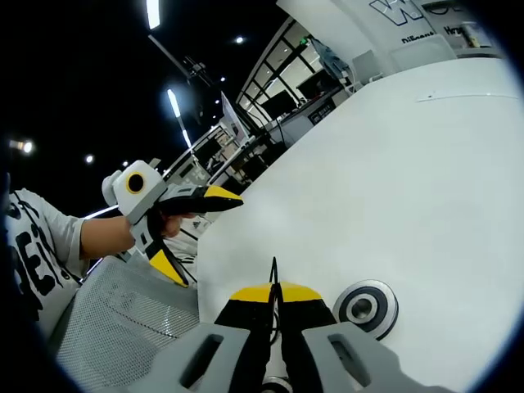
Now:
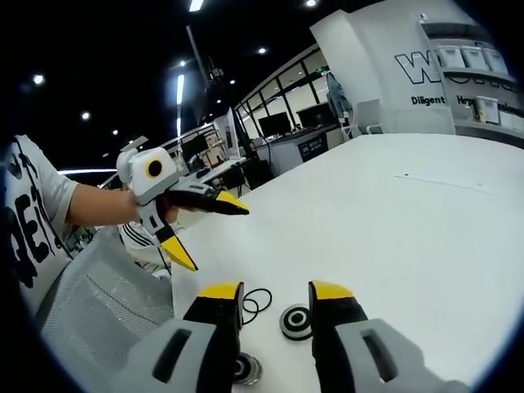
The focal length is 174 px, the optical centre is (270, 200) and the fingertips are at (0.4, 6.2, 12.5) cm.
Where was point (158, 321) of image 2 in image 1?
[180, 333]
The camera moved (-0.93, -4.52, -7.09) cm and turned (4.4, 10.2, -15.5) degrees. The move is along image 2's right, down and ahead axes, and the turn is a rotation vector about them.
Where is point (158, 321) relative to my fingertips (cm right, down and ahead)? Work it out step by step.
Same point in image 1: (180, 333)
Lens distortion: significant, but it mostly cancels in the depth
Without the rotation = (180, 333) rotated by (-4.4, -10.2, 15.5) degrees = (85, 337)
Disparity in x = 85 − 158 = -73 px
Pixels from centre = 85 − 270 = -185 px
Depth = (focal length × move right − pixels from centre × move ahead) ÷ disparity = (174 × (-0.93) − (-185) × (-7.09)) ÷ (-73) = (-161.82 − 1311.65) ÷ (-73) = -1473.47 ÷ (-73) = 20.2 cm
Right of the camera ≈ -19.9 cm
Down from the camera ≈ 21.3 cm
From the fingertips = (right, down, depth) − fingertips = (-19.9, 21.3, 20.2) − (0.4, 6.2, 12.5) = (-20.3, 15.1, 7.7) cm
Between the fingers? no
